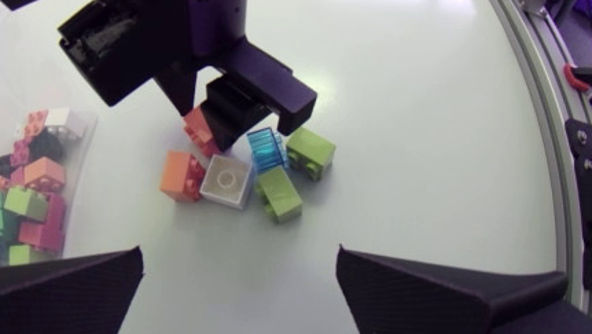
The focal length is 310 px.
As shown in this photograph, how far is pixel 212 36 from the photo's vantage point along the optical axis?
0.491 feet

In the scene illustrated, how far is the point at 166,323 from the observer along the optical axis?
204mm

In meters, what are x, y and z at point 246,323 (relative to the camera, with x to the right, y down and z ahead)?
(-0.033, 0.115, 0.206)

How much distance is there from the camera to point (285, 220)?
0.748ft

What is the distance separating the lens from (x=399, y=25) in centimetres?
30.5

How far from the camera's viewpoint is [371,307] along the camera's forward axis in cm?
8.3

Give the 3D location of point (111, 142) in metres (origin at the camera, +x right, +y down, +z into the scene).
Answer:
(-0.175, -0.025, 0.260)

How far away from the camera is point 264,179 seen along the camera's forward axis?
21.3 centimetres

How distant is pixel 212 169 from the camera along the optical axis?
0.747 ft

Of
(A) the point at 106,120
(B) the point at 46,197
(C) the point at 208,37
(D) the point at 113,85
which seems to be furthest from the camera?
(A) the point at 106,120

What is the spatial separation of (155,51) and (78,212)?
7.63 inches

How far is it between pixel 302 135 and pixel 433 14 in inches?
9.60

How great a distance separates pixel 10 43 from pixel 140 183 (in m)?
0.442

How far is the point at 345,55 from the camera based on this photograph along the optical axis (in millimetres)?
289

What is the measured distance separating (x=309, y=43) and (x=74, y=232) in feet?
0.959

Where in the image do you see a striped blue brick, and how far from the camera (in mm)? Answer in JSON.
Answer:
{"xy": [265, 147], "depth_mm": 223}

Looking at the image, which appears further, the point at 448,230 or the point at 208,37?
the point at 448,230

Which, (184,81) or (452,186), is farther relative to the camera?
(452,186)
